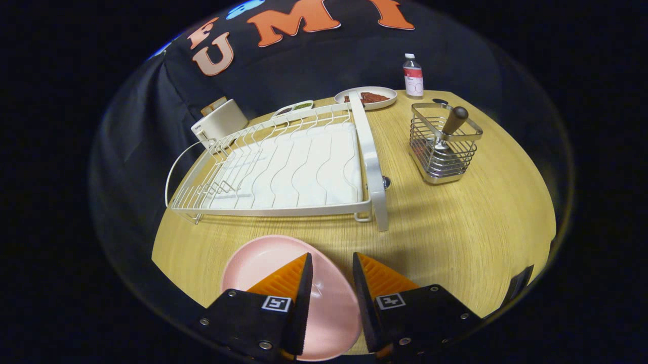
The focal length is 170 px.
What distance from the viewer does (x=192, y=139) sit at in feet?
2.20

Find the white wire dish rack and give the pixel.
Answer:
[283, 172]

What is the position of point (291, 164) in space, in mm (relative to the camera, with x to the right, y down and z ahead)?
(-70, -52, 305)

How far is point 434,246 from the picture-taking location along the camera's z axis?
149 millimetres

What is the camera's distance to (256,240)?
0.18m

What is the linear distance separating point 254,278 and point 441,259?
0.23 metres

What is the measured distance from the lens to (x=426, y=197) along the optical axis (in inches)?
7.59

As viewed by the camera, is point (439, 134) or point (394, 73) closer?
point (439, 134)

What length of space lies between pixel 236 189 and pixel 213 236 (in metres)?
0.12

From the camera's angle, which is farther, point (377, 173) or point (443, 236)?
point (443, 236)

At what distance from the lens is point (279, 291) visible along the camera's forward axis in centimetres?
8.1

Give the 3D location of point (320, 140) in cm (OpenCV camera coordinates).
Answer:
(-1.7, -11.3, 32.7)

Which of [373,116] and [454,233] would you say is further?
[373,116]

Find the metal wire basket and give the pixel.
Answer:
(444,151)

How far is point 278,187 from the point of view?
27.4 centimetres

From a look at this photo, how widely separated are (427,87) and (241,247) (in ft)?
2.69

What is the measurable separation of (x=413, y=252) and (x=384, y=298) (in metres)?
0.11

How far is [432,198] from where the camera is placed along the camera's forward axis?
0.621 feet

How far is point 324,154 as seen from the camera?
0.30 meters
